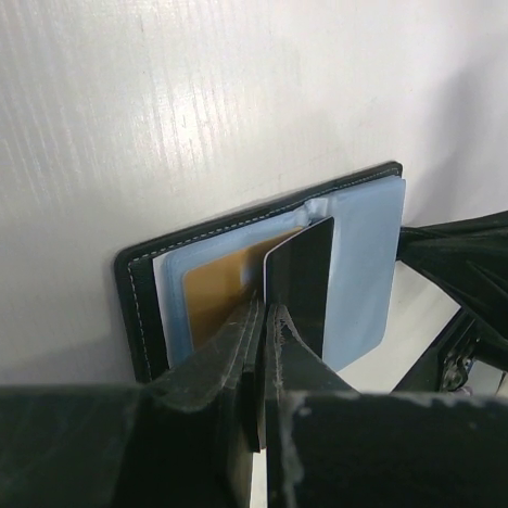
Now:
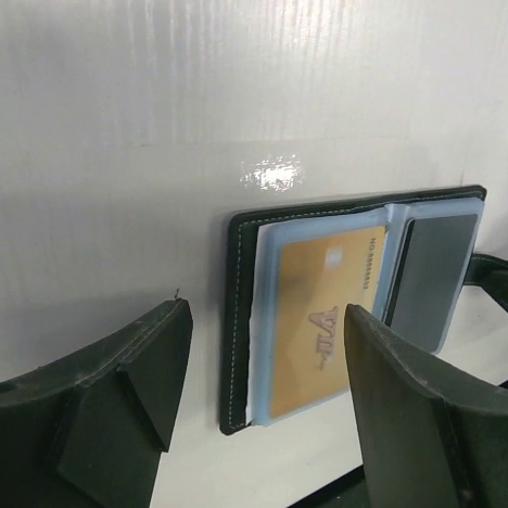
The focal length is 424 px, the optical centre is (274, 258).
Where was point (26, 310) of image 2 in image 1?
out of view
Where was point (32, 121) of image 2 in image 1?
out of view
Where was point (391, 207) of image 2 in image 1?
moved
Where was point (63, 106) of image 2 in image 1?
out of view
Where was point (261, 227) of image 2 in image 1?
moved
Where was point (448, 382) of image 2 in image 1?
on the gripper
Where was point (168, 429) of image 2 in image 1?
on the gripper
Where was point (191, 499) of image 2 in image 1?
out of view
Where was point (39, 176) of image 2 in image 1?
out of view
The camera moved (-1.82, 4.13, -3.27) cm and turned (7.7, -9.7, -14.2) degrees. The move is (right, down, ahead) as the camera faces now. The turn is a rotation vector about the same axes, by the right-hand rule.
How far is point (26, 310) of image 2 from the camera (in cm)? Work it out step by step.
Same point in image 1: out of view, so can't triangulate
Depth by eye ≈ 12.7 cm
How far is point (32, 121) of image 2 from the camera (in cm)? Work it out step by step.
Same point in image 1: out of view, so can't triangulate
Depth by eye ≈ 10.9 cm
